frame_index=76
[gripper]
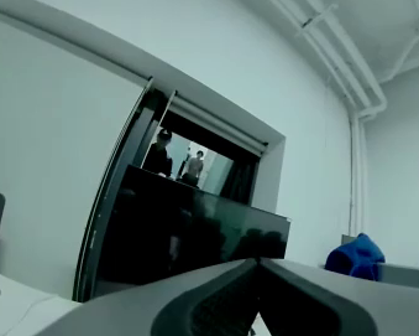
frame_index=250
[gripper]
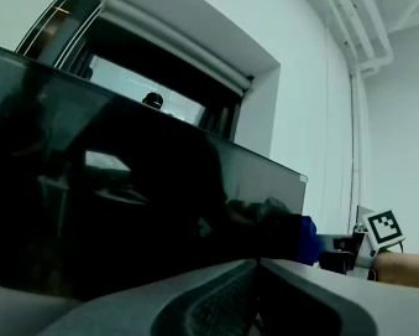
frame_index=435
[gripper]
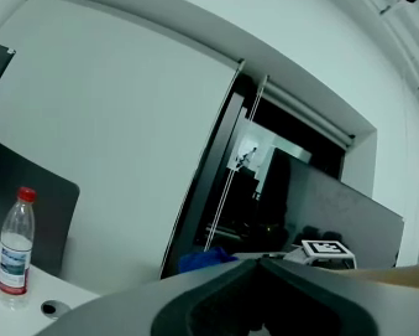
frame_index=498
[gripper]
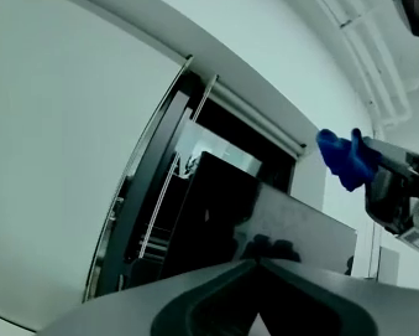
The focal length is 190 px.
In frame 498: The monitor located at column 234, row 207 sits 29.6 centimetres from the camera.
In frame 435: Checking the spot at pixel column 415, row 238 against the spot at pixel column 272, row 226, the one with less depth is the spot at pixel column 272, row 226.
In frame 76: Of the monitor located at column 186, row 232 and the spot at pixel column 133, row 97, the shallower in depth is the monitor located at column 186, row 232.
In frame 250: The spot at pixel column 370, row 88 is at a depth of 143.0 centimetres.
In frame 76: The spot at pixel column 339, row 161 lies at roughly 144.7 centimetres from the camera.
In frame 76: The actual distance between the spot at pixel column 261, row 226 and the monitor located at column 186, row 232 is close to 27.0 centimetres.
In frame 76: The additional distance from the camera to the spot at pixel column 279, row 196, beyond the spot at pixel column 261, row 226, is 38.9 centimetres.
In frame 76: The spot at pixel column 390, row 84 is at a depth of 161.0 centimetres.
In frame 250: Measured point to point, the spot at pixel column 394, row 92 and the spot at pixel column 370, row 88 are 26.6 centimetres apart.
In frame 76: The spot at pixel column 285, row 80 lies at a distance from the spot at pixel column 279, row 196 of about 89.5 centimetres.
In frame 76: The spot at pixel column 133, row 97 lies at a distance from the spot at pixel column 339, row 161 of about 169.0 centimetres.
